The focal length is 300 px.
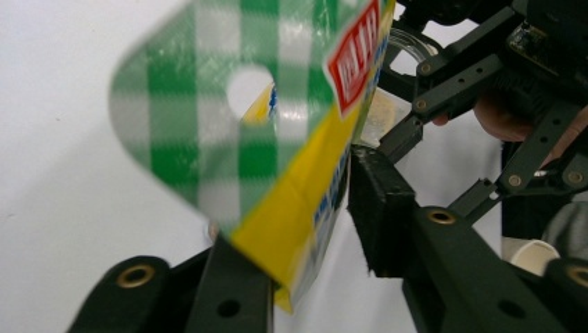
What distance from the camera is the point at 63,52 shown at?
254 mm

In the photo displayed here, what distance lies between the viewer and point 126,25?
11.22 inches

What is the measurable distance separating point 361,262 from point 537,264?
163 mm

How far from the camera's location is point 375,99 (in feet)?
1.002

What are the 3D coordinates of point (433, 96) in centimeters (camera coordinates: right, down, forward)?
(8.0, -3.9, 16.9)

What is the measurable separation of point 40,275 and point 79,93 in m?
0.139

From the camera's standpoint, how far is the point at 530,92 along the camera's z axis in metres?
0.157

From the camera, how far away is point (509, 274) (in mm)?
55

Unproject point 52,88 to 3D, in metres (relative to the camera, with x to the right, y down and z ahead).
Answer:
(-0.189, -0.061, 0.234)

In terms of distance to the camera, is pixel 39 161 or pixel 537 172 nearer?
pixel 537 172

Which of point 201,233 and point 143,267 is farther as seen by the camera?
point 201,233

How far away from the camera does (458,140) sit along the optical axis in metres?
0.321

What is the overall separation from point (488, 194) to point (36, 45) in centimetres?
35.2

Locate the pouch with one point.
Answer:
[264, 139]

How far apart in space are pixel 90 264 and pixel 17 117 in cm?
12.7

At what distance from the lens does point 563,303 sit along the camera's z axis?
0.057 meters

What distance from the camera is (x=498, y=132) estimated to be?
0.203 meters

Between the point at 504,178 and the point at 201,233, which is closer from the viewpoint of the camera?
the point at 504,178
